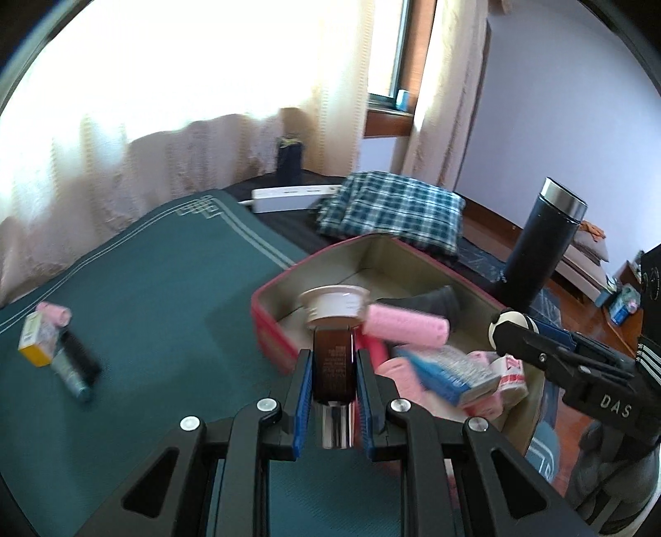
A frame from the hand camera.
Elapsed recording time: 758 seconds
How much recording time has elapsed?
The elapsed recording time is 758 seconds.
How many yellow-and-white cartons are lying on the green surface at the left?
Just one
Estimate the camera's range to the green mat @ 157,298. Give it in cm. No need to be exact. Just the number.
25
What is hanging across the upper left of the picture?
A light-coloured curtain
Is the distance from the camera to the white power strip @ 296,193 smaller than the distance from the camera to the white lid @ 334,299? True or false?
false
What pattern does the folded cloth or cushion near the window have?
Plaid
